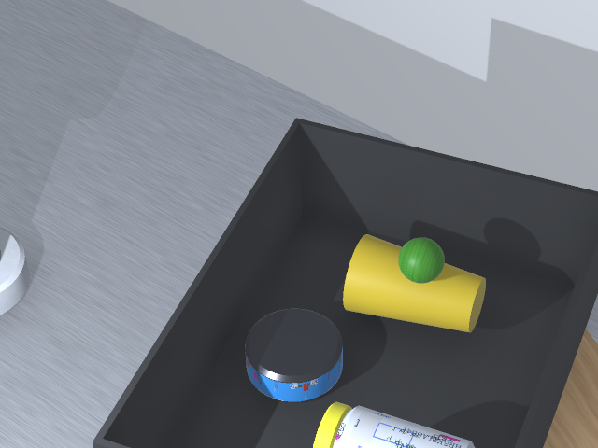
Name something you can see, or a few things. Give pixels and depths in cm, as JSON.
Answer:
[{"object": "ball", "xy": [421, 259], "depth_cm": 123.3}, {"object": "can", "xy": [293, 355], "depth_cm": 124.4}]

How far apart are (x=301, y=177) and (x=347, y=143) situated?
2.95 inches

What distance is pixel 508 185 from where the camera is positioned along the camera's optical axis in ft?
4.228

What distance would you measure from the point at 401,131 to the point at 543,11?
33.0 centimetres

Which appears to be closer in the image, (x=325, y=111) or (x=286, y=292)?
(x=286, y=292)

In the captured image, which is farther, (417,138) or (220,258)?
(417,138)

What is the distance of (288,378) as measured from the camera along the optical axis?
122.8 cm

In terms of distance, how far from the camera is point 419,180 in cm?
132.8

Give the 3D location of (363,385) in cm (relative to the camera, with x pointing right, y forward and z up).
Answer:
(5.6, 126.3, -14.1)

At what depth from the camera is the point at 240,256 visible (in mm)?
1276

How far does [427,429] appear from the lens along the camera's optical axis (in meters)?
1.107

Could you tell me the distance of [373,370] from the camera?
1.276 m

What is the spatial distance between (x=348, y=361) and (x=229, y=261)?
0.461 ft

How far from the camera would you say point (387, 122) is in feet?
6.241

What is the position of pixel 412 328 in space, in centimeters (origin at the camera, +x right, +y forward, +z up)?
(10.3, 130.9, -9.4)

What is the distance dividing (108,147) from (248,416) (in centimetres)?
39.0

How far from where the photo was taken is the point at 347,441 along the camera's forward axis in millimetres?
1099

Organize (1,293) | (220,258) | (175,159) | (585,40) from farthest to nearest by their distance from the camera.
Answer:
(585,40) → (175,159) → (1,293) → (220,258)
